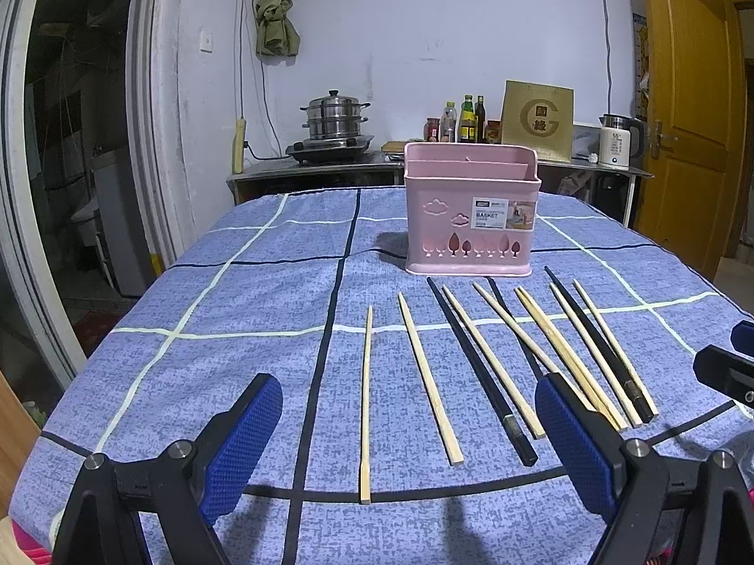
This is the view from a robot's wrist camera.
The pink basket less wide than 9 cm? Answer yes or no.
No
I need the actual distance from the pale wooden chopstick at (604,328) to the pink basket at (471,196), not the on-screen one. Measure in centimetres. Number only.
18.6
In this picture, how far from the camera is the pink basket in centimetres? Number only.
34.4
